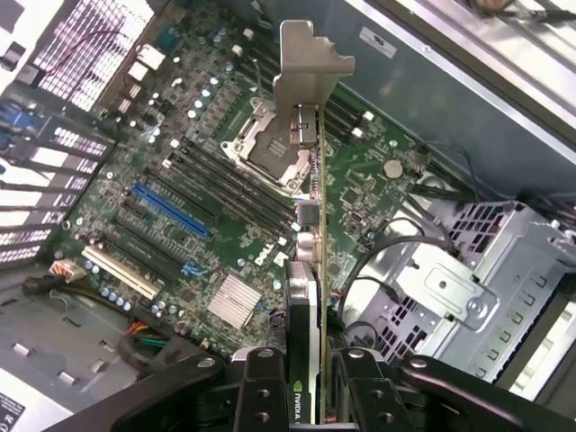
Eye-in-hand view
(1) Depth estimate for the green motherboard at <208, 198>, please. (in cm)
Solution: Roughly 37.1 centimeters.
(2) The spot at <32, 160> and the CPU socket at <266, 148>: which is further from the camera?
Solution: The CPU socket at <266, 148> is the farther one.
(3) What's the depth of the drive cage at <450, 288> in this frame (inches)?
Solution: Looks like 11.8 inches.
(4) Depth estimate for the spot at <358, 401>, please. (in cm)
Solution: Looks like 8.0 centimeters.
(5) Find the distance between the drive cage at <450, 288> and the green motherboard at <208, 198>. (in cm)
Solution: About 24.6 centimeters.
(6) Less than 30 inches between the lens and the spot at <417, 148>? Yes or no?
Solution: yes
